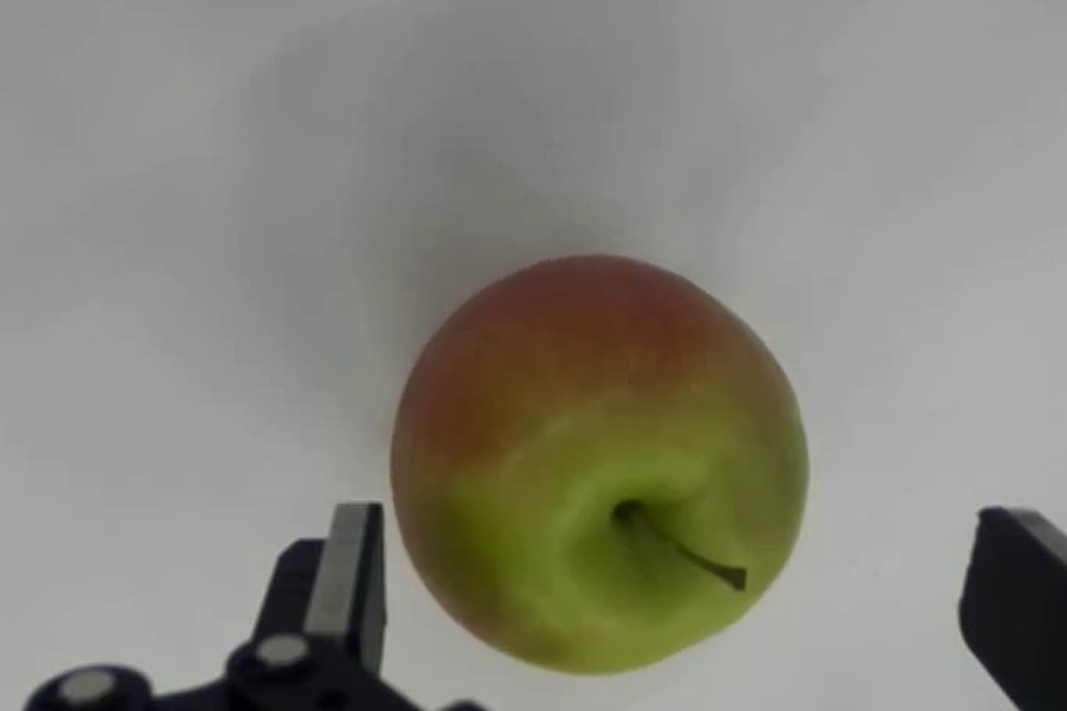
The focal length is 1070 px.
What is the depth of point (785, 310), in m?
0.213
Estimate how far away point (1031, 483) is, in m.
0.238
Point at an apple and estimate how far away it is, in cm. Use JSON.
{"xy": [591, 458], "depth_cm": 14.7}
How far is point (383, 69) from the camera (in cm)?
18.4
